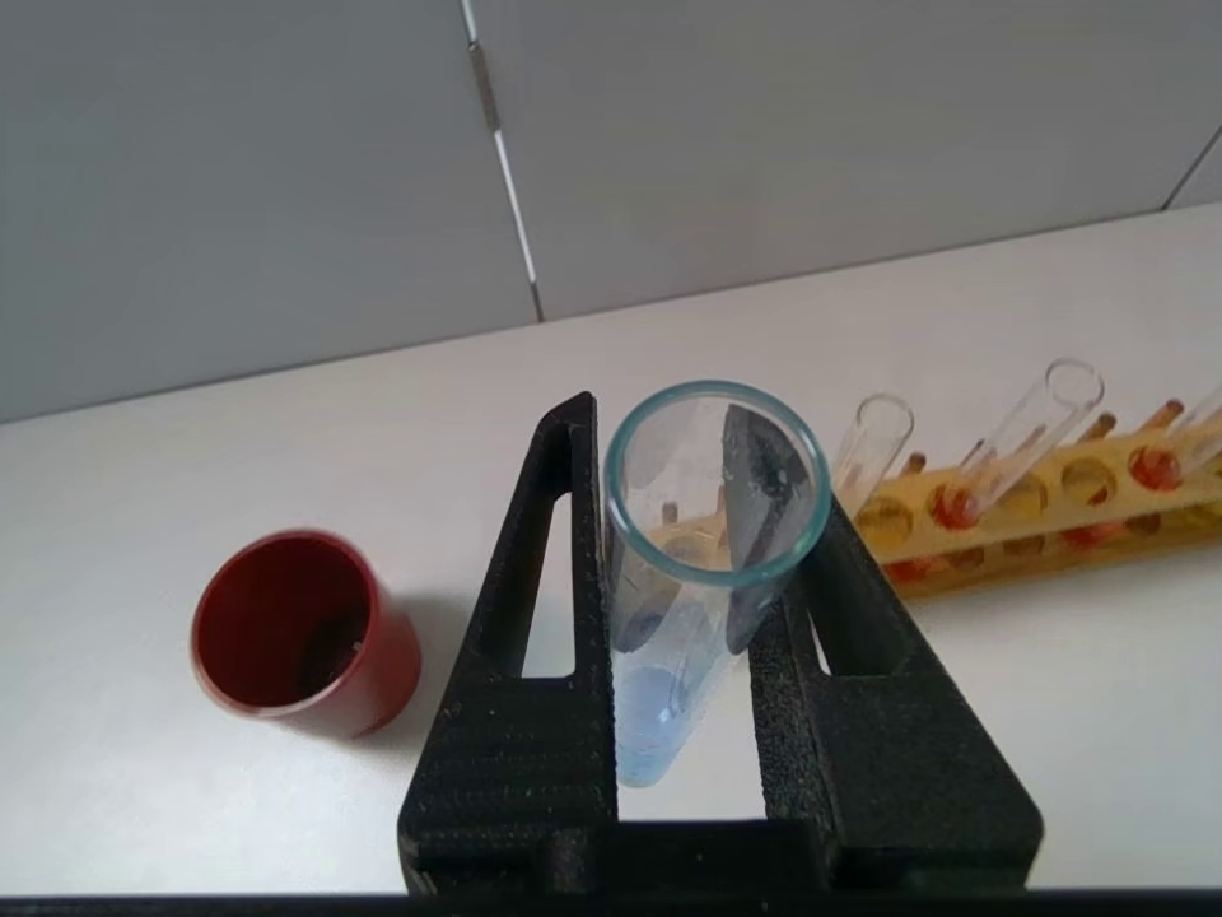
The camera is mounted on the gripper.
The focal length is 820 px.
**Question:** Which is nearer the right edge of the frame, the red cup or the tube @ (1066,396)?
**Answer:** The tube

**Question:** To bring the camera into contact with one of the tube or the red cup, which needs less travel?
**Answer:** The tube

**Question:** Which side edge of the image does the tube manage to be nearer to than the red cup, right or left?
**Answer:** Right

